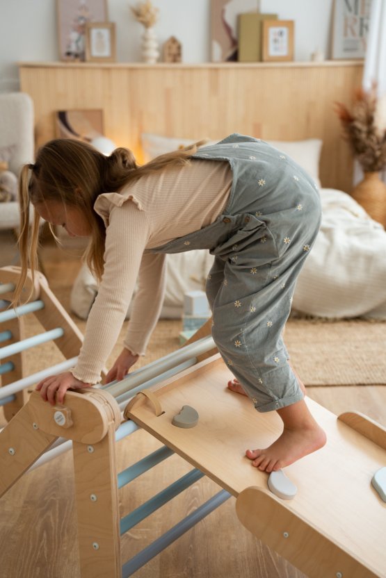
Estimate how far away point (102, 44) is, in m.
3.758
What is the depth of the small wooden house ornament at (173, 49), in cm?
380.3
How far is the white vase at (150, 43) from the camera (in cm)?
374.6
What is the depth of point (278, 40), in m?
3.791
